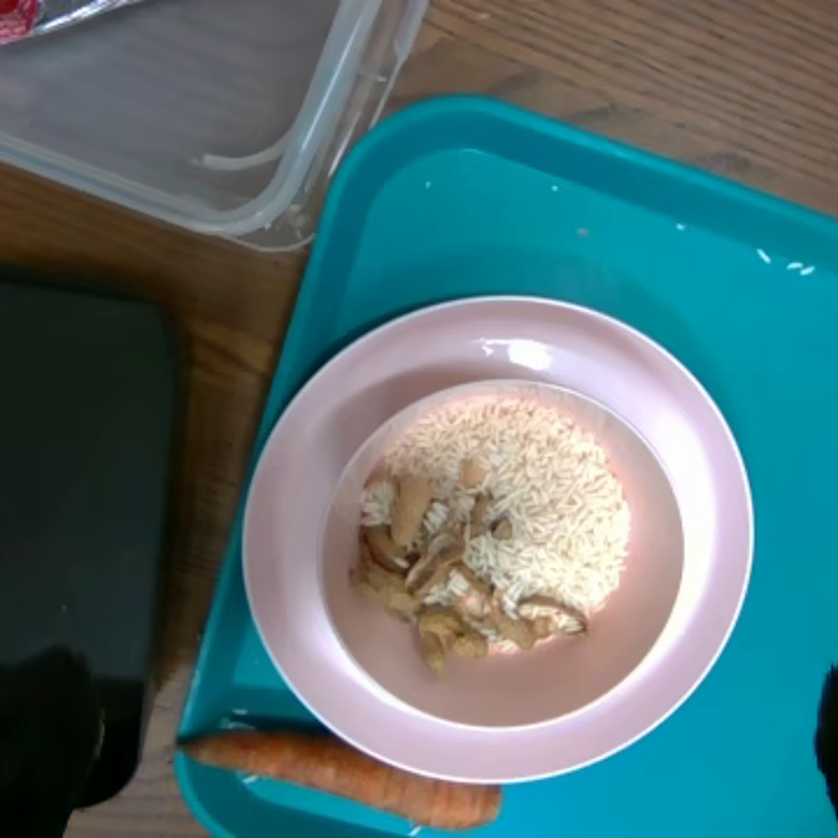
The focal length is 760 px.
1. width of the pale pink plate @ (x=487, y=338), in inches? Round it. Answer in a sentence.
The true width of the pale pink plate @ (x=487, y=338) is 7 inches.
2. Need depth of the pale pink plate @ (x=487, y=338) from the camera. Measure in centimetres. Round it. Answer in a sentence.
From the viewpoint of this photo, the pale pink plate @ (x=487, y=338) is 27 centimetres away.
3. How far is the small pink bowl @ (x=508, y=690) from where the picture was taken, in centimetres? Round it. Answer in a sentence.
The camera is separated from the small pink bowl @ (x=508, y=690) by 27 centimetres.
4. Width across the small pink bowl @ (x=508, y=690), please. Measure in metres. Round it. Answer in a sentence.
Edge to edge, the small pink bowl @ (x=508, y=690) spans 0.13 metres.
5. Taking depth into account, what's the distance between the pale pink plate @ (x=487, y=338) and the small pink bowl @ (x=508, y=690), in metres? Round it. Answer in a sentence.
The pale pink plate @ (x=487, y=338) and the small pink bowl @ (x=508, y=690) are 0.13 metres apart.
